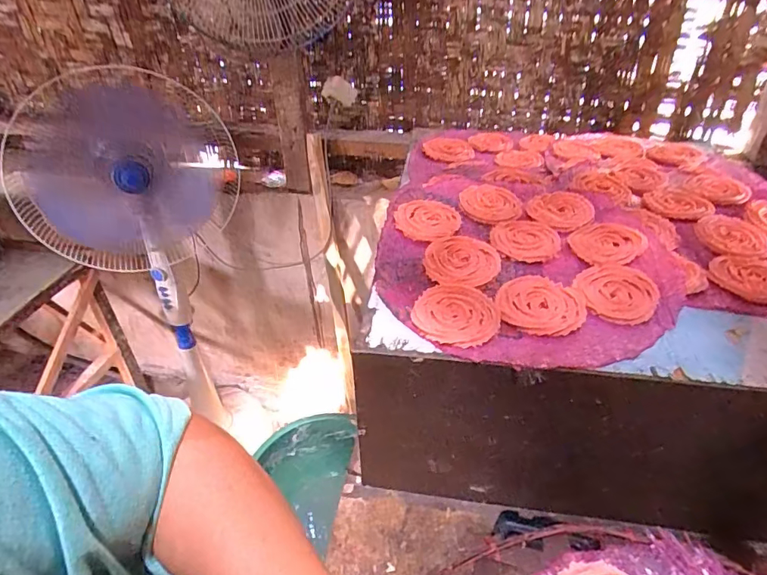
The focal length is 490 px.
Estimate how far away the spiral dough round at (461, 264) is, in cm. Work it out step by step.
Opposite edges: (423, 258), (501, 265)
Physical span ≈ 8.9 cm
Span in the image = √((501 - 423)² + (265 - 258)²) = 78 px
Distance from the camera = focal length · physical span / span in the image = 490 · 8.9 / 78 = 55.9 cm
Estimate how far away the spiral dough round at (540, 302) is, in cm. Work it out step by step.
Opposite edges: (498, 290), (583, 324)
Physical span ≈ 9.3 cm
Span in the image = √((583 - 498)² + (324 - 290)²) = 92 px
Distance from the camera = focal length · physical span / span in the image = 490 · 9.3 / 92 = 49.5 cm
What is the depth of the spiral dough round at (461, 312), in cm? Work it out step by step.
Opposite edges: (410, 316), (500, 316)
Physical span ≈ 9.0 cm
Span in the image = 500 - 410 = 90 px
Distance from the camera = focal length · physical span / span in the image = 490 · 9.0 / 90 = 49.0 cm
